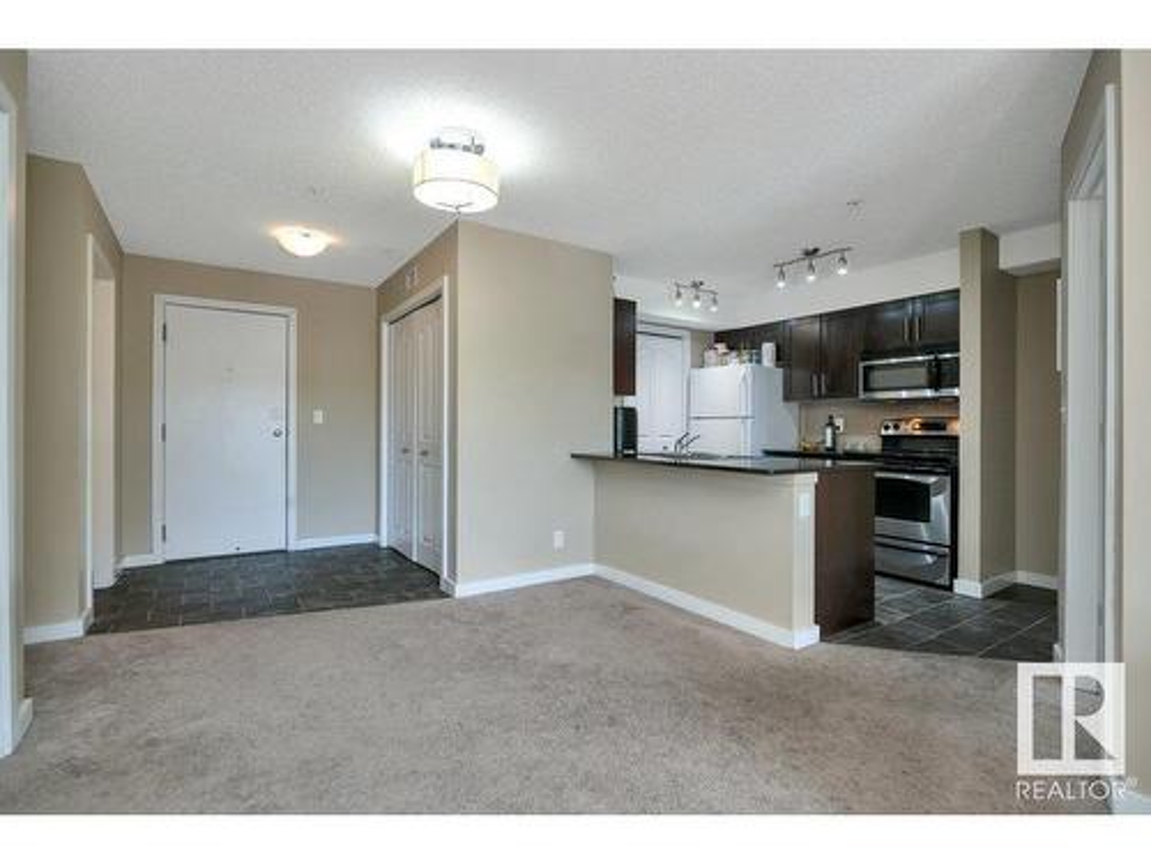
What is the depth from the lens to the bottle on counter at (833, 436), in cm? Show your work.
Opposite edges: (834, 414), (829, 453)
Physical size parallel to the image plane ≈ 36.9 cm
Apparent size = √((834 - 829)² + (453 - 414)²) = 39 px
Focal length ≈ 580 px
Depth = focal length · physical size / apparent size = 580 · 36.9 / 39 = 548.8 cm
